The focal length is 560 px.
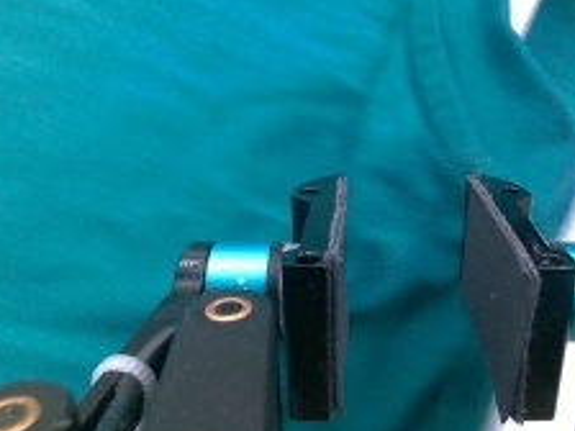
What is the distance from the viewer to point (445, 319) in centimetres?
9.7

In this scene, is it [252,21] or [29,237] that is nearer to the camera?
[29,237]

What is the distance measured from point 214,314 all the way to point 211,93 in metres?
0.08

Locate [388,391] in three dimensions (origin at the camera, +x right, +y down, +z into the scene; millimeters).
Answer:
(19, 34, 104)

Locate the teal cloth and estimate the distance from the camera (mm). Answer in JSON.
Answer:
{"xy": [68, 75], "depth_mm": 136}

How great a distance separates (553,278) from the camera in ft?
0.23

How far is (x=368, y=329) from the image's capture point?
0.323ft

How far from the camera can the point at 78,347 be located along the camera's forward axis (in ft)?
0.35

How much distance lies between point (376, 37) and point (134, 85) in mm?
63

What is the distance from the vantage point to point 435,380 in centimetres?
9.9

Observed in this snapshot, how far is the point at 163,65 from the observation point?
5.47 inches

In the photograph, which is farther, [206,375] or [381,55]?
[381,55]

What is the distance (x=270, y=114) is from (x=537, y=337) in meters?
0.08

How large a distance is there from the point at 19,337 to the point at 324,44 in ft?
0.32

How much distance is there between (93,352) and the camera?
107 millimetres

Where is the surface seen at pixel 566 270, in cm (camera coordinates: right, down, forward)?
(3.6, 0.7, 6.9)

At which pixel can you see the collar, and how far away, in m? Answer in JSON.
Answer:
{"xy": [455, 52], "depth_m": 0.141}

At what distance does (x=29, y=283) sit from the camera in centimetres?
11.2

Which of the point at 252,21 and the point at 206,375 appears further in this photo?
the point at 252,21
